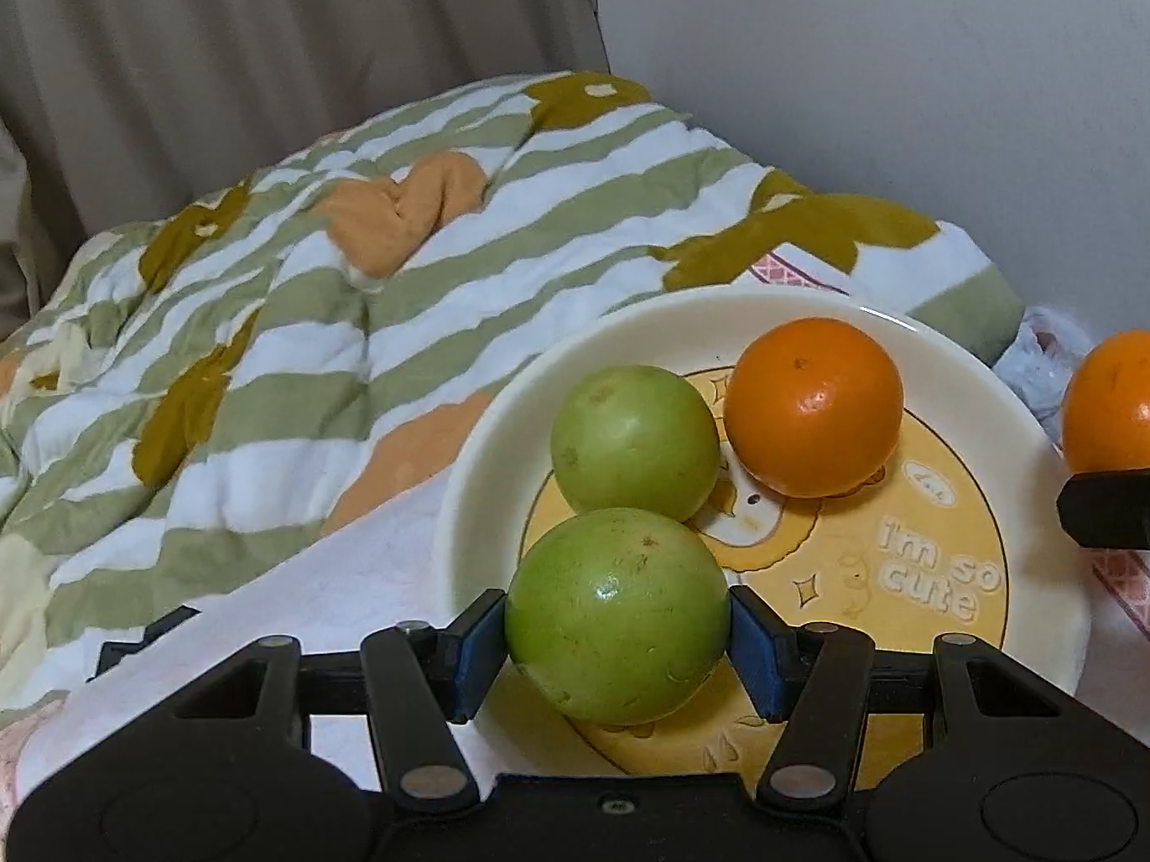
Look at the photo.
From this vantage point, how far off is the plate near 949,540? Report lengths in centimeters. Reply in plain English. From where the picture was taken, the plate near 949,540 is about 19.0 cm away.
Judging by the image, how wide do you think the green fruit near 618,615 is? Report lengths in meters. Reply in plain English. From the image, the width of the green fruit near 618,615 is estimated at 0.047 m.
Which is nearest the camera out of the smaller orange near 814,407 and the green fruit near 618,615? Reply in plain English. Weighing the smaller orange near 814,407 against the green fruit near 618,615 for camera distance, the nearer is the green fruit.
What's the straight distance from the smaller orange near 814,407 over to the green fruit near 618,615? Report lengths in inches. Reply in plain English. The segment joining the smaller orange near 814,407 and the green fruit near 618,615 has a length of 3.7 in.
